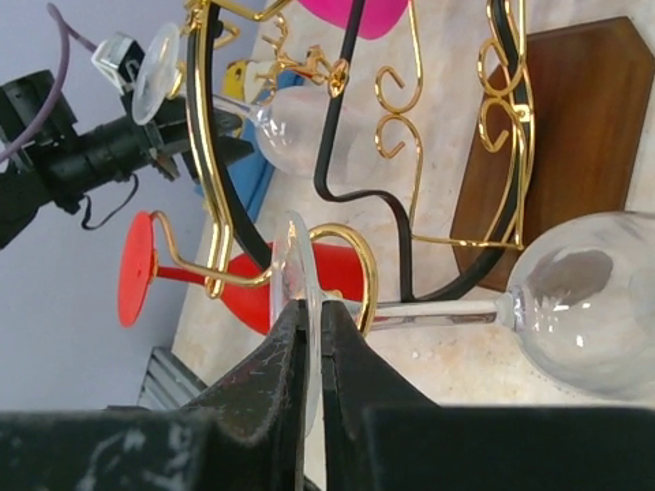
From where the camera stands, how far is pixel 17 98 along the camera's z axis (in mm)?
493

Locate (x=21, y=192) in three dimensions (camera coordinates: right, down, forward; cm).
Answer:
(-28.4, -4.9, 49.3)

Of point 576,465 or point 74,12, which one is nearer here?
point 576,465

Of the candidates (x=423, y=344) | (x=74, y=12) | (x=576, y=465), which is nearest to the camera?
(x=576, y=465)

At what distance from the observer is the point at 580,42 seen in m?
0.393

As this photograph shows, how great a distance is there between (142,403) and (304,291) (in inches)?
34.71

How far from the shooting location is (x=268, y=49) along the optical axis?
84.6 centimetres

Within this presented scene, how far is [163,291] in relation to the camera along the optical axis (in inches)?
36.73

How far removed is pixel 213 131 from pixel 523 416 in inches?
9.44

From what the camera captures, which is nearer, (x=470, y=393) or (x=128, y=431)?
(x=128, y=431)

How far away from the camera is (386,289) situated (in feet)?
1.712

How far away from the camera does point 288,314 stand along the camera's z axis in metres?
0.122

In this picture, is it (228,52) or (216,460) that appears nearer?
(216,460)

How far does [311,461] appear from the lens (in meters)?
0.087

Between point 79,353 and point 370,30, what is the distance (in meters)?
0.715

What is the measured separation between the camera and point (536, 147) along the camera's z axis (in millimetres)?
403

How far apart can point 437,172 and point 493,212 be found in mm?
94

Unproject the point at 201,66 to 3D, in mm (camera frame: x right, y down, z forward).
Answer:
(-59, -84, 248)

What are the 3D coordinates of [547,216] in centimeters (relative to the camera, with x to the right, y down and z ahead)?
(16.0, -2.1, 38.4)

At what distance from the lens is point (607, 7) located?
15.63 inches

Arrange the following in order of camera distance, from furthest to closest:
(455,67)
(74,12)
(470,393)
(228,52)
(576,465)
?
(228,52) → (74,12) → (455,67) → (470,393) → (576,465)

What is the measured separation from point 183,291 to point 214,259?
0.719m
